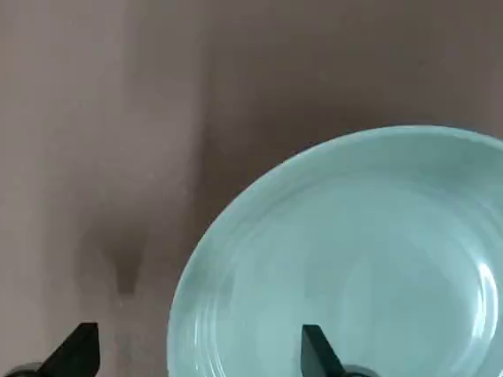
**Question:** Do we move right or left to line up with the green plate at pixel (x=362, y=284)?
**Answer:** Right.

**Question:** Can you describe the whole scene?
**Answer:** A glossy, pale green-blue round dish sits on a plain brownish surface and is partly cut off by the frame. Two dark gripper tips poke in at the bottom edge, and soft shadows fall across the surface. The rest of the surface looks empty.

**Question:** Distance of the green plate at pixel (x=362, y=284) from the lens? Report lengths in centimetres.
**Answer:** The green plate at pixel (x=362, y=284) sits about 16.9cm away.

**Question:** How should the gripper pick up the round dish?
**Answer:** Gently, by its rim.

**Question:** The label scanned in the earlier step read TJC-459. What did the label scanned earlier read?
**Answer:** TJC-459

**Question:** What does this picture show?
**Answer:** A robot gripper's dark fingertips are seen above a pale green-blue dish resting on a brownish surface.

